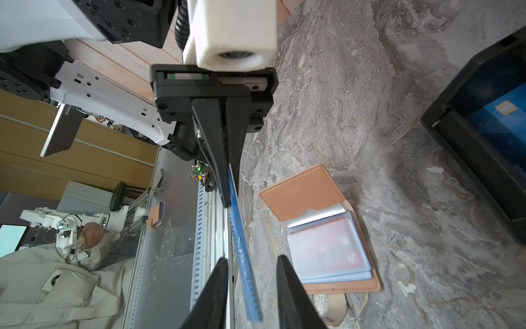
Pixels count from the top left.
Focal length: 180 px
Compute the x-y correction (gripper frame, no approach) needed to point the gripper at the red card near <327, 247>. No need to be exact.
The in-plane displacement from the gripper axis to the red card near <327, 247> amounts to 10 cm right and 11 cm down.

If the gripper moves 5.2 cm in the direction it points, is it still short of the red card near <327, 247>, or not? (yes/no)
yes

